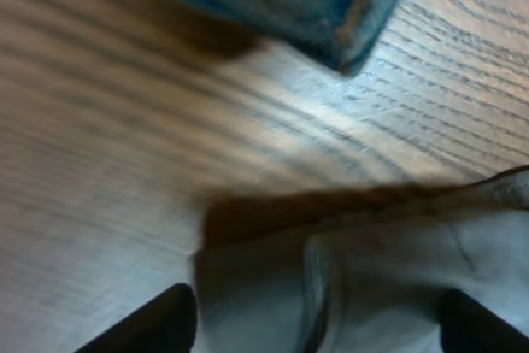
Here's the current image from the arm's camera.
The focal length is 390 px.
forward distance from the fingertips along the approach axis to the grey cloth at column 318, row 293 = 0.7 centimeters
